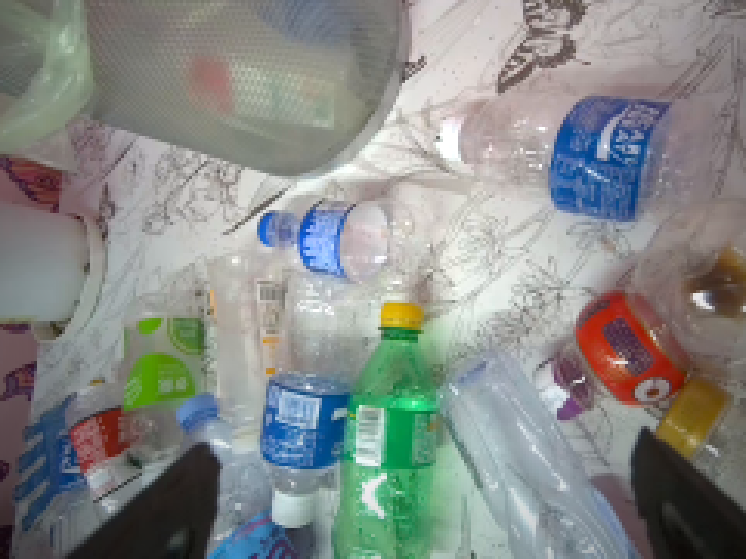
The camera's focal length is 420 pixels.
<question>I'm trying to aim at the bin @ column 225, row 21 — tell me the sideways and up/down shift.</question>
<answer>Shift 11.4 centimetres left and 7.8 centimetres up.</answer>
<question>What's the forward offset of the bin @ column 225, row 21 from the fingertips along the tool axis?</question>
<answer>Looks like 19.8 centimetres.</answer>
